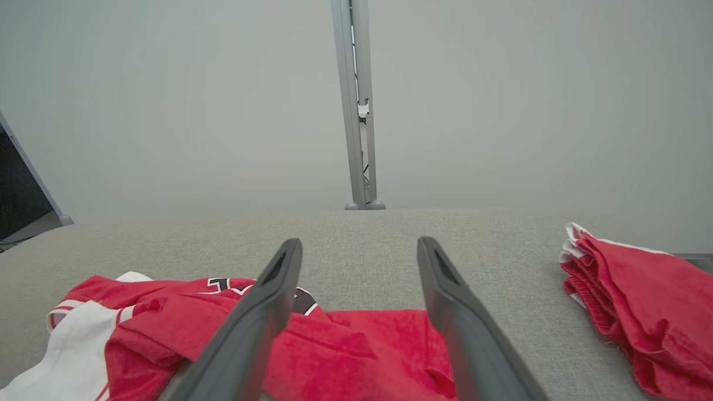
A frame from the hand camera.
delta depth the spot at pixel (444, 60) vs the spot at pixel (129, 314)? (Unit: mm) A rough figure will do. 404 millimeters.
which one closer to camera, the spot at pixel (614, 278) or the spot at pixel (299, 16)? The spot at pixel (614, 278).
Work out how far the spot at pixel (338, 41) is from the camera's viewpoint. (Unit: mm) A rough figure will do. 636 millimeters.
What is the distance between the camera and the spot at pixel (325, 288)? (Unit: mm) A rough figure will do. 304 millimeters.
